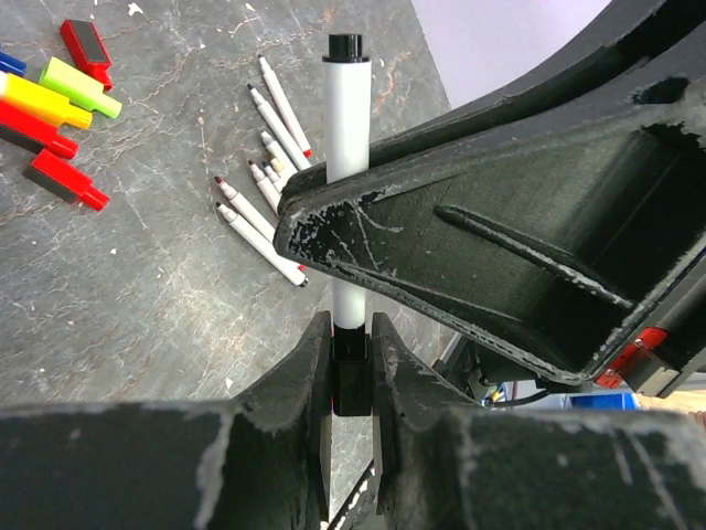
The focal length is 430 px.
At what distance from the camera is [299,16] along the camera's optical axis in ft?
1.310

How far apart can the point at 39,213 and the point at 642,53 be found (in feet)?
0.770

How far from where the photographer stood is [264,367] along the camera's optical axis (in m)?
0.275

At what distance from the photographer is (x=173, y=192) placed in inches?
9.95

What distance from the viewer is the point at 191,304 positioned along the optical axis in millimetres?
245

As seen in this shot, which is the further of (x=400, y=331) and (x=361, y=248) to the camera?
(x=400, y=331)

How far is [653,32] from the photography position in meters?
0.098

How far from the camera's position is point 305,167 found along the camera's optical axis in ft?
1.119

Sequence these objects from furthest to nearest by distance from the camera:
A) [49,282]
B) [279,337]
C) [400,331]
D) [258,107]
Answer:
[400,331] → [258,107] → [279,337] → [49,282]

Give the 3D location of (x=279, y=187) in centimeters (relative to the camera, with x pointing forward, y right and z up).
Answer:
(31.4, -5.8, 5.6)

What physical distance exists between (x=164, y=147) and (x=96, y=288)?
95 millimetres

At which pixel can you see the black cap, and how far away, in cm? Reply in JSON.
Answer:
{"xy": [351, 381], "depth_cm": 12.0}

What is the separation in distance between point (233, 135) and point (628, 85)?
26.2 centimetres

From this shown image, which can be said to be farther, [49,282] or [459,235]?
[49,282]

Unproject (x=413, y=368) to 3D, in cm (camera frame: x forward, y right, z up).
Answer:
(9.5, 1.2, -2.3)

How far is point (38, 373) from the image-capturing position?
0.181 m

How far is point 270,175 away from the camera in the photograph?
0.310 m

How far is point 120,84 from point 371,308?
9.68 inches

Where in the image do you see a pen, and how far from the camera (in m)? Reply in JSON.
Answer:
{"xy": [348, 123], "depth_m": 0.090}
